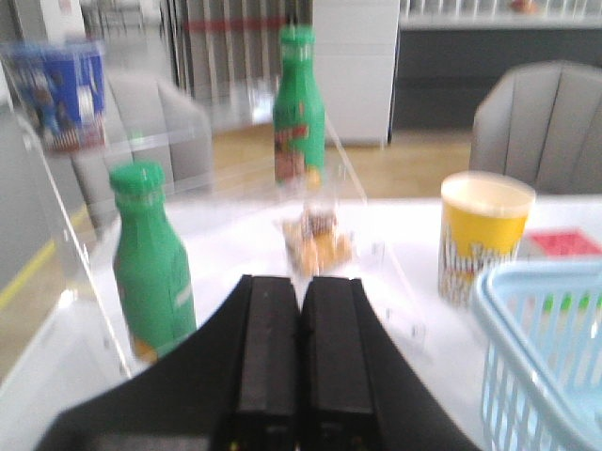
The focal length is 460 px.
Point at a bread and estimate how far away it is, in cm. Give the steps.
Pixel: (318, 242)
Edge pixels: (287, 251), (341, 230)
Apparent span = sqrt((341 - 287)^2 + (251 - 230)^2) = 58 px
Actual span ≈ 7.3 cm
Depth = focal length * actual span / apparent span = 460 * 7.3 / 58 = 57.9 cm
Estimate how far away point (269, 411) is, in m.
0.072
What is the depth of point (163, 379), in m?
0.073
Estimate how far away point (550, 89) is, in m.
1.657
